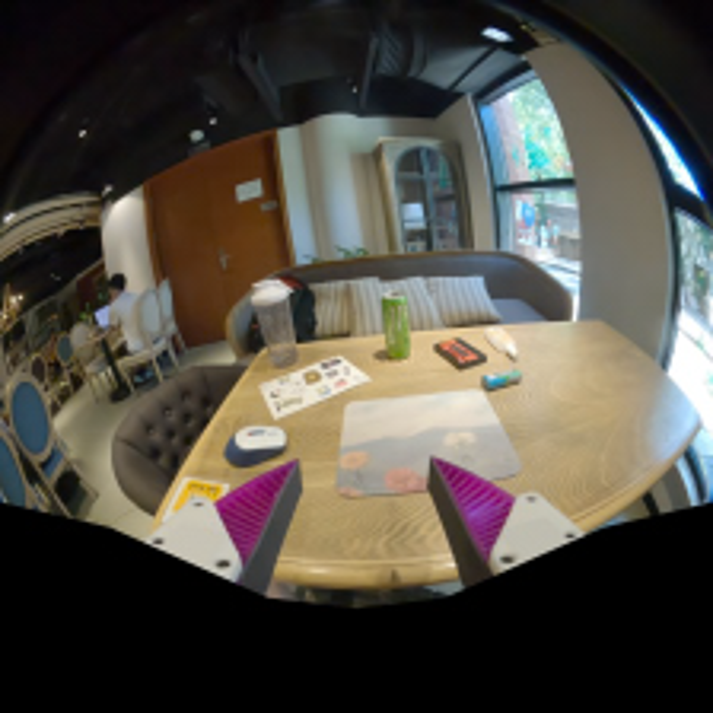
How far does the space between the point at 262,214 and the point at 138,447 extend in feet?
9.803

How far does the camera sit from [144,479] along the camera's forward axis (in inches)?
18.91

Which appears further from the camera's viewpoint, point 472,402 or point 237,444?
point 472,402

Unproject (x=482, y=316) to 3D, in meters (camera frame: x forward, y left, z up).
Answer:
(1.275, -0.619, 0.194)

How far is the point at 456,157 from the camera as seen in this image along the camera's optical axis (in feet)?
7.277

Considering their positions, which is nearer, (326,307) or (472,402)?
(472,402)

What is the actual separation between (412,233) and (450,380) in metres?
2.412

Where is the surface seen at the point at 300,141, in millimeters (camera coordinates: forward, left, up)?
(2456, 652, 2484)

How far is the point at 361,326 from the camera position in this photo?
1359 millimetres

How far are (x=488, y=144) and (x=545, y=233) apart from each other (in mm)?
1103

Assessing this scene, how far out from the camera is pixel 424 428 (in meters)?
0.429

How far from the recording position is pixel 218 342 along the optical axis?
325.3cm

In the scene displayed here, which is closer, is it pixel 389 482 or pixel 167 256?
pixel 389 482

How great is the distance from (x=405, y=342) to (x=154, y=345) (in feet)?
8.644

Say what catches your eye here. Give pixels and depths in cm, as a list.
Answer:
- small white oval mouse (256,444): 40.4 cm
- pale rectangular mat (415,437): 41.4 cm
- round wooden worktop (574,399): 40.4 cm

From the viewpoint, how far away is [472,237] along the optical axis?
253.5 cm

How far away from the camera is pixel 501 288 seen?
1.521 meters

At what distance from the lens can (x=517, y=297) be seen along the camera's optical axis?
1.500 m
